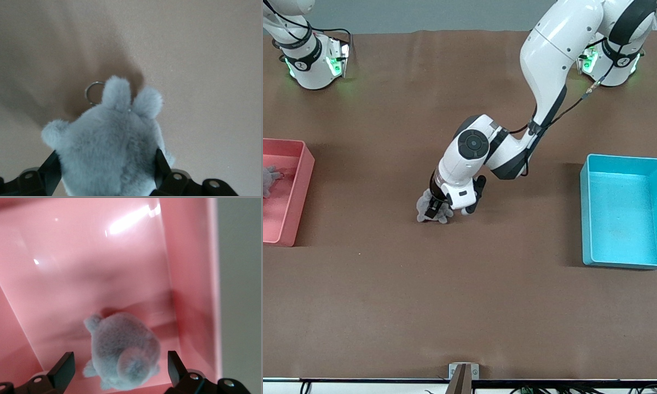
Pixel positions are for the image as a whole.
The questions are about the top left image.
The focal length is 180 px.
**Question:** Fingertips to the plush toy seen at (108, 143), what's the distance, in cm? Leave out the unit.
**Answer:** 4.6

